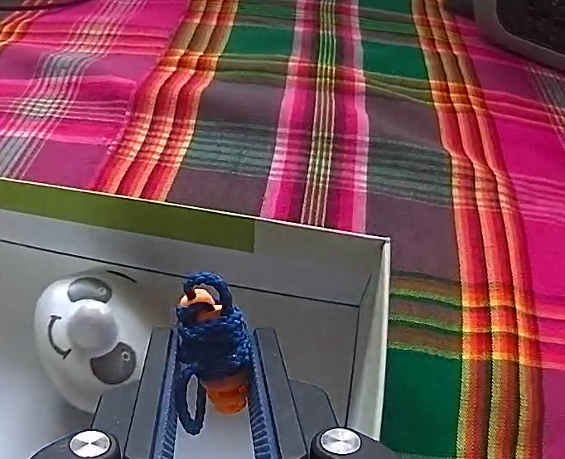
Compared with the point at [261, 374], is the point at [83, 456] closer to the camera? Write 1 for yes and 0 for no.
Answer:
1
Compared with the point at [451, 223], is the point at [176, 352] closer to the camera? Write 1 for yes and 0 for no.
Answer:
1
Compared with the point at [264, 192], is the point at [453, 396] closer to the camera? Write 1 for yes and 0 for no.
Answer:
1
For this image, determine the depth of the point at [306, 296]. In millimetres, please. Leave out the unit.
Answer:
163
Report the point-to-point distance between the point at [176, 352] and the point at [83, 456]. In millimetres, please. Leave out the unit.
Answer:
36
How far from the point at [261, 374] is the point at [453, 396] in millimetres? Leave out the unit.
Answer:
79
